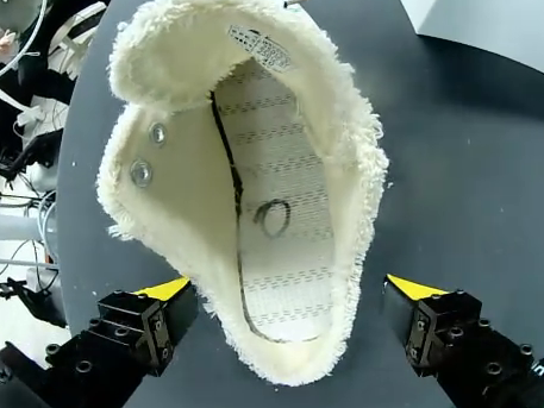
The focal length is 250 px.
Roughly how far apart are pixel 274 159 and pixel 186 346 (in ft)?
0.516

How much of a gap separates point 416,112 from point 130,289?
268mm

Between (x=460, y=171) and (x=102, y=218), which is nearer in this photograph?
(x=460, y=171)

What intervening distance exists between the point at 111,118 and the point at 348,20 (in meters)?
0.233

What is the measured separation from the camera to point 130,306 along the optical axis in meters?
0.071

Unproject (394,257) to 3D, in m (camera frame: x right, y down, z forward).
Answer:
(0.085, 0.038, 0.158)

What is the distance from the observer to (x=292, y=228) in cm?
15.8

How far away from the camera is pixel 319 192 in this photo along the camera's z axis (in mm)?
160

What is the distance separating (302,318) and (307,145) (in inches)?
4.51

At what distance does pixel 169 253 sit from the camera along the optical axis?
0.319ft

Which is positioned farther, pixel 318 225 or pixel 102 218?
pixel 102 218

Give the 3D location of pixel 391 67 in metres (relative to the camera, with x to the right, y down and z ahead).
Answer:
(0.096, -0.112, 0.167)

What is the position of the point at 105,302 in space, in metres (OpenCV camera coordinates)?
(-0.059, 0.035, 0.069)

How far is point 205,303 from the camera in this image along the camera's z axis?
156mm

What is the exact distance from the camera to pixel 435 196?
0.517 feet

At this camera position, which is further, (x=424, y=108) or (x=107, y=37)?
(x=107, y=37)

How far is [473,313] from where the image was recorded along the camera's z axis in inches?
2.36

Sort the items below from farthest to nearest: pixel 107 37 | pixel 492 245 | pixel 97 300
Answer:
pixel 107 37 > pixel 97 300 > pixel 492 245

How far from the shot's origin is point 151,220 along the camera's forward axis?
0.090m

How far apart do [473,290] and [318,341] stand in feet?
0.444

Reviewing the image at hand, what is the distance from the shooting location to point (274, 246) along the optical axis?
0.158 metres

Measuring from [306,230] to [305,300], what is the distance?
46 millimetres

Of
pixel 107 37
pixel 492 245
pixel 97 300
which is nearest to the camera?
pixel 492 245
